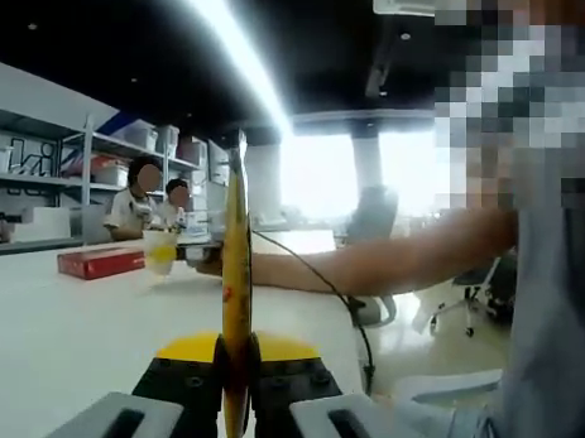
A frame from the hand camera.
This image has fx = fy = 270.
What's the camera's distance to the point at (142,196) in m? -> Roughly 1.64 meters from the viewpoint.
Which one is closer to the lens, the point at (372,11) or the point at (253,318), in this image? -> Pretty sure it's the point at (253,318).
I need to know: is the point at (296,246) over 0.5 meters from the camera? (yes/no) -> Yes
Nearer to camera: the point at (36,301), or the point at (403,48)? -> The point at (36,301), by the look of it.
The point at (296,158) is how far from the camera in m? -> Its depth is about 4.77 meters.
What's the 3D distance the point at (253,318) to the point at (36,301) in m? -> About 0.41 meters apart.
